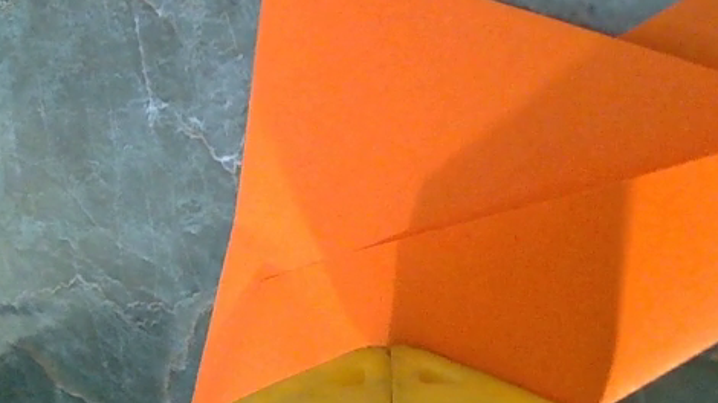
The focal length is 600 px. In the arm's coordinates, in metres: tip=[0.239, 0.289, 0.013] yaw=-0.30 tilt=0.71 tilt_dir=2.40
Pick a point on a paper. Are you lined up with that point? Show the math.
Paper: at (555, 205)
Going straight down, the gripper lands at: (400, 374)
Offset right in the image ≈ 0.025 m
Offset up in the image ≈ 0.033 m
Image right, in the arm's axes = (cos(yaw), sin(yaw)) = (cos(-0.30), sin(-0.30)) = (0.955, -0.296)
Image up, in the arm's axes = (-sin(yaw), cos(yaw)) = (0.296, 0.955)
Move = offset right * image right + offset up * image up = 0.025 * (0.955, -0.296) + 0.033 * (0.296, 0.955) = (0.034, 0.024) m
Goal = tip + move = (0.239, 0.289) + (0.034, 0.024) = (0.273, 0.313) m
Distance to move = sqrt(0.034^2 + 0.024^2) = 0.042 m
Lined up (within 0.02 m)? 0.042 >= 0.02, so no
